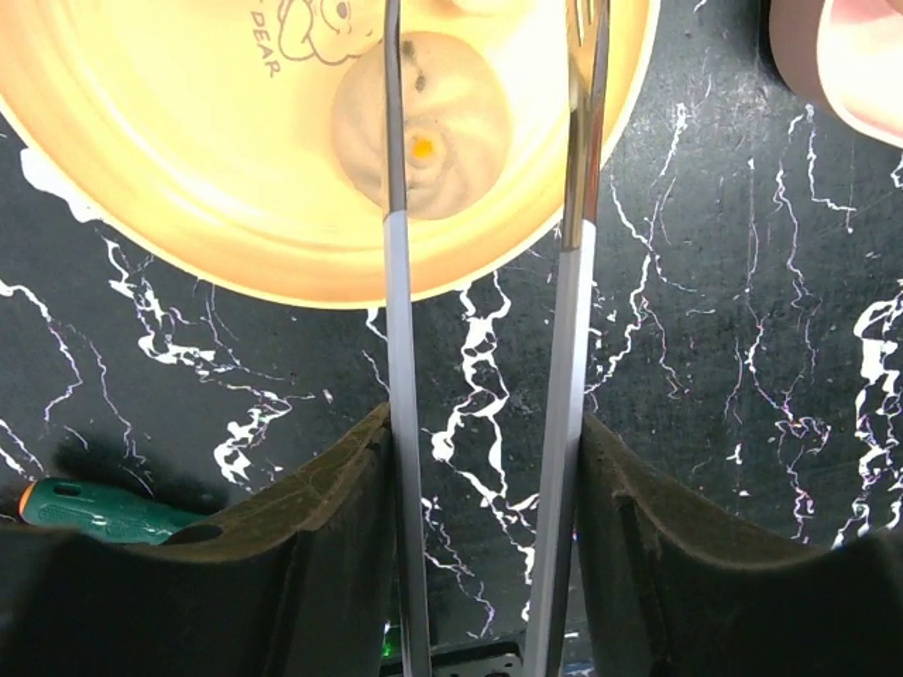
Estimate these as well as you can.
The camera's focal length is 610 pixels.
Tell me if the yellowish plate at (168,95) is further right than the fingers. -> No.
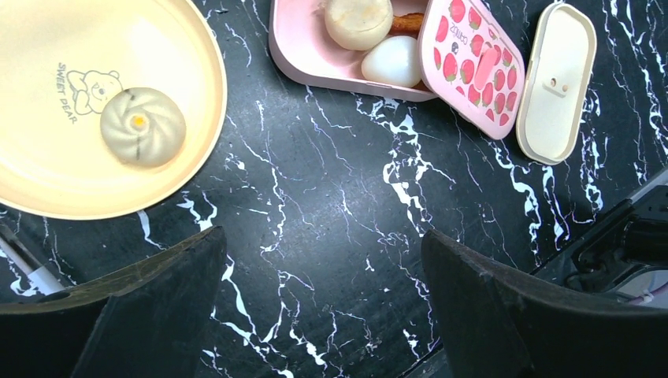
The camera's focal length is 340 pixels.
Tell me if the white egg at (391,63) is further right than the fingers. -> Yes.
